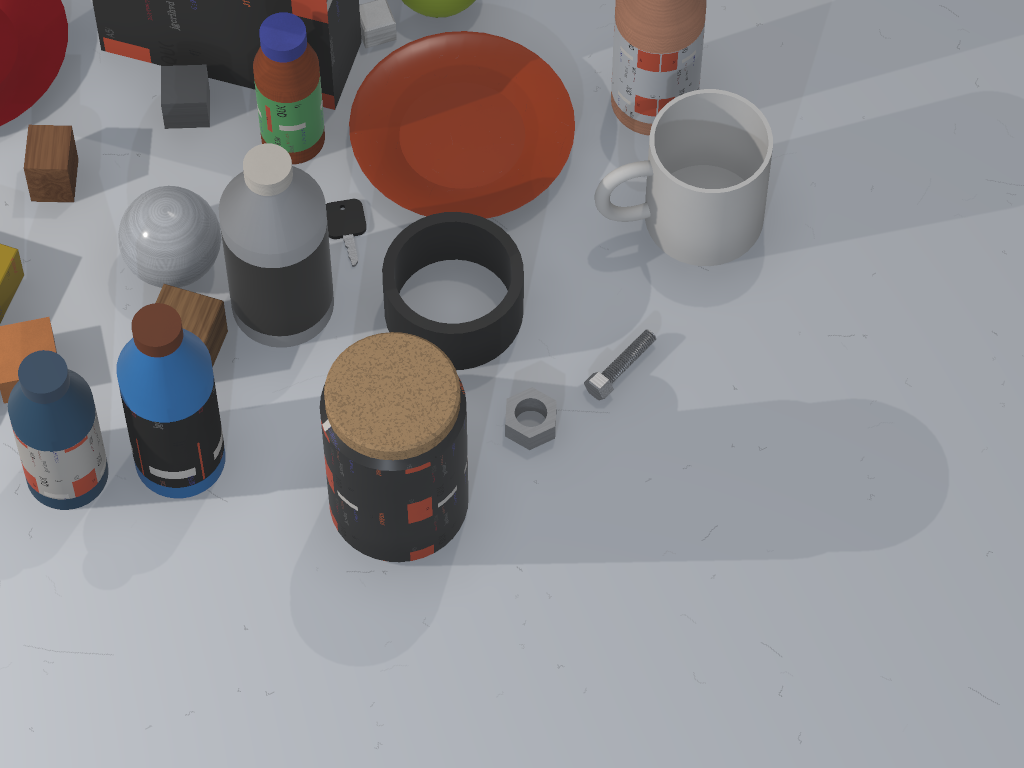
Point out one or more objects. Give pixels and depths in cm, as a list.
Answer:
- bottle (57, 432): 212.4 cm
- plate (462, 125): 234.3 cm

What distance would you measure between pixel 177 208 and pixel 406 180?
165 millimetres

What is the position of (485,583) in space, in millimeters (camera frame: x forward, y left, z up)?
(2184, 17, -125)

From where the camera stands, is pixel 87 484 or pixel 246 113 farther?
pixel 246 113

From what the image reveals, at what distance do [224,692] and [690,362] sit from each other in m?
0.374

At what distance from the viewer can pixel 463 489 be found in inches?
85.05

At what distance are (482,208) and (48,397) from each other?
1.146 feet

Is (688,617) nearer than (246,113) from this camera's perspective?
Yes

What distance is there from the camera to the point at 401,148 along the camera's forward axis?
7.658ft

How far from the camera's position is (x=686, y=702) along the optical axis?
2145 mm

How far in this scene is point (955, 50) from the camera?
2.377 metres

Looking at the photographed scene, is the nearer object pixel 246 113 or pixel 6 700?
pixel 6 700

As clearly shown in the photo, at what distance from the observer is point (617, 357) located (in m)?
2.251

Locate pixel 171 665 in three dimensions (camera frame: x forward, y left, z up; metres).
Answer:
(2.157, 0.211, -0.174)

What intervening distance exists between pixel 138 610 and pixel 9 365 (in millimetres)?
185

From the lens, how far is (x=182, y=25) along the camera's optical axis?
2317 millimetres

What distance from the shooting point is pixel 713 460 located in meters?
2.226

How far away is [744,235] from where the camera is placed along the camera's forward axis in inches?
89.63
